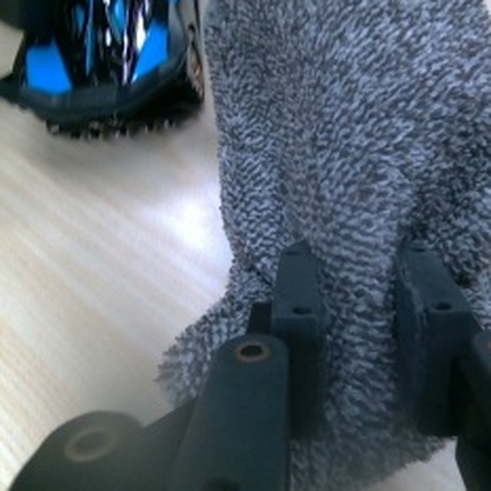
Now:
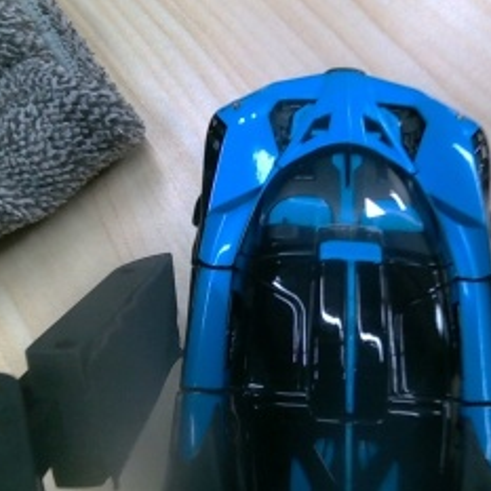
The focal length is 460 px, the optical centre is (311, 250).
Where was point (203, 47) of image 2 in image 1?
out of view
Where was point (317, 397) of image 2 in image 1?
out of view
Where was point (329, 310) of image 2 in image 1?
out of view
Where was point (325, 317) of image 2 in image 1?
out of view
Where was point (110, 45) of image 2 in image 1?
out of view
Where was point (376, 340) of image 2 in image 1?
out of view
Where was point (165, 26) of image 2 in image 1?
out of view
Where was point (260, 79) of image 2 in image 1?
out of view
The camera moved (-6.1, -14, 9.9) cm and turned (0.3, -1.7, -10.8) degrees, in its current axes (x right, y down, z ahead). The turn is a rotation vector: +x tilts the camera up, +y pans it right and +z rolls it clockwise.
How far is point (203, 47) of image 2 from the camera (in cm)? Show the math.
Match in image 1: out of view, so can't triangulate
Depth by eye ≈ 14.8 cm
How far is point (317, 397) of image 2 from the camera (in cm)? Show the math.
Match in image 1: out of view, so can't triangulate
Depth by eye ≈ 6.6 cm
